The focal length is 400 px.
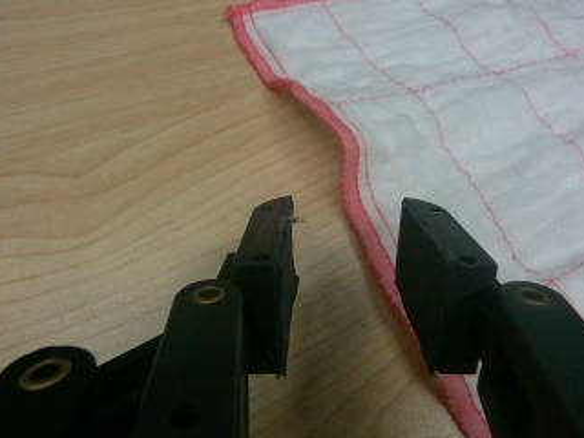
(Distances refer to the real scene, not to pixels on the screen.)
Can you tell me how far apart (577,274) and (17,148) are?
0.200 meters

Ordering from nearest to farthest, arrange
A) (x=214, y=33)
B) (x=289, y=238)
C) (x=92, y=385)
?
(x=92, y=385)
(x=289, y=238)
(x=214, y=33)

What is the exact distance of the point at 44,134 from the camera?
152 millimetres

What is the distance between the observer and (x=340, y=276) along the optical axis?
0.405 feet

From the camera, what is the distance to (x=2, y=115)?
15.7 cm

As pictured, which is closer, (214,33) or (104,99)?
(104,99)

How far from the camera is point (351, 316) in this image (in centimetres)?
11.7

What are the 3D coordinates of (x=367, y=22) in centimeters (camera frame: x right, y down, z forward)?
(3.8, -9.7, 19.2)

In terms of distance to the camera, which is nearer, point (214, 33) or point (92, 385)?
point (92, 385)

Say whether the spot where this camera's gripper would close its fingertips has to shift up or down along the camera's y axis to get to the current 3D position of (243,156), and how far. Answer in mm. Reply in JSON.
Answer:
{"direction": "up", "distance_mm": 30}

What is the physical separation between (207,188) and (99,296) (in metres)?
0.048

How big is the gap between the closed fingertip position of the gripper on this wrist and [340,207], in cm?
2.7

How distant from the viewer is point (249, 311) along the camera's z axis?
0.254ft

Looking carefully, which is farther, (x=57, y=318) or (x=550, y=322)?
(x=57, y=318)

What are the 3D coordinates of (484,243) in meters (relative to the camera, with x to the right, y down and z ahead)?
(0.065, 0.008, 0.129)

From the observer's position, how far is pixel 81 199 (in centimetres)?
13.8

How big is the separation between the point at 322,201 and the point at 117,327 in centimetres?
7.5

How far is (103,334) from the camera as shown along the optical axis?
114 mm

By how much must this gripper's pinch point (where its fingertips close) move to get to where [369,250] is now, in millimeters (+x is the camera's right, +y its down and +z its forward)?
(10, 4, 16)

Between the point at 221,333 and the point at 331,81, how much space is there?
0.136 meters

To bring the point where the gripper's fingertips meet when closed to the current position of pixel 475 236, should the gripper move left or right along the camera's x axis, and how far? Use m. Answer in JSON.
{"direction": "right", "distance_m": 0.047}

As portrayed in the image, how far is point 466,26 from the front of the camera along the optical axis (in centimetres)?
19.3

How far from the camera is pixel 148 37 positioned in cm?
18.4

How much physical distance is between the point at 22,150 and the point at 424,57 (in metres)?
0.171

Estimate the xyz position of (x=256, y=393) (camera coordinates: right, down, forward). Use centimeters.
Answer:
(-0.9, 4.7, 10.6)

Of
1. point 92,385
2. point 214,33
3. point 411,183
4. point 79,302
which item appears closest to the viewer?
point 92,385

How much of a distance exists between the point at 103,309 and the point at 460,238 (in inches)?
3.95
